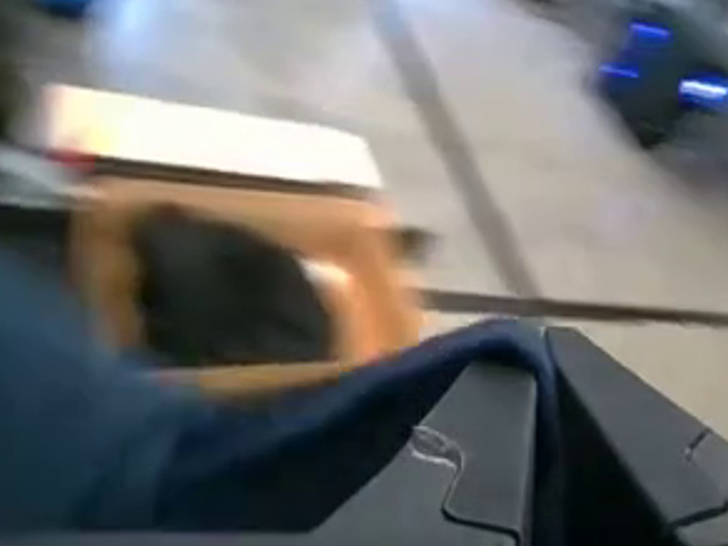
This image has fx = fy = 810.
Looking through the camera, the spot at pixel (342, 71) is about 9.6 ft away.
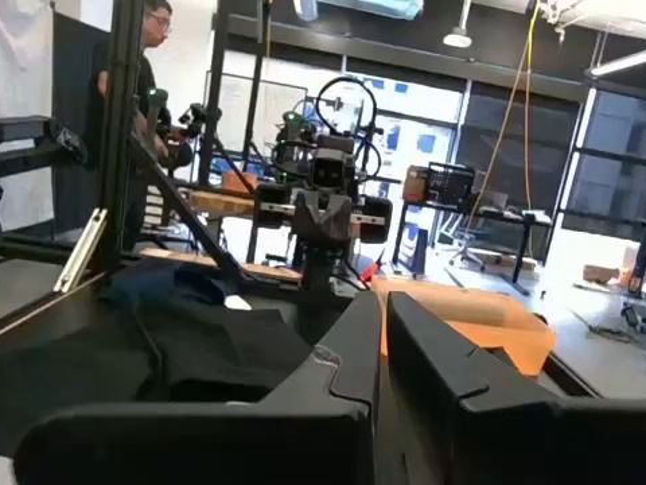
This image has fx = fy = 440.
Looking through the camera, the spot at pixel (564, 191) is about 15.3 ft away.
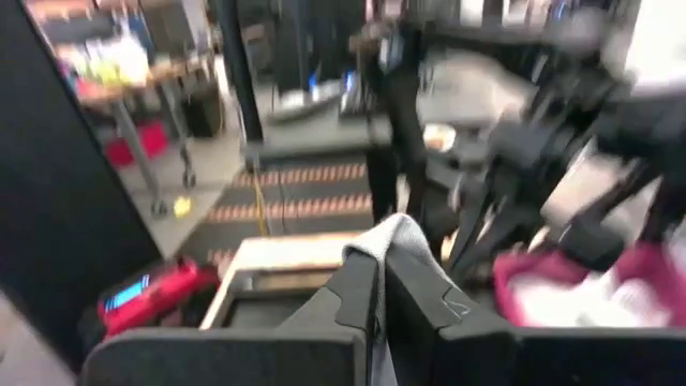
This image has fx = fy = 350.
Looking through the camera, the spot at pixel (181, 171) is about 11.5 ft away.
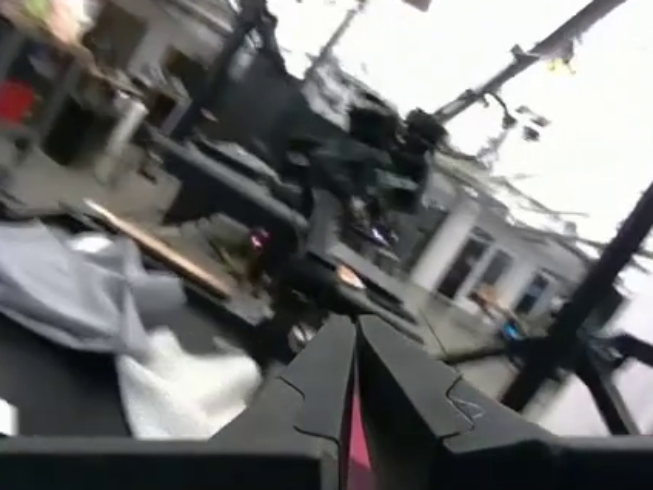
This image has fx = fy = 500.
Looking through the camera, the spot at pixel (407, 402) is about 0.2 ft away.
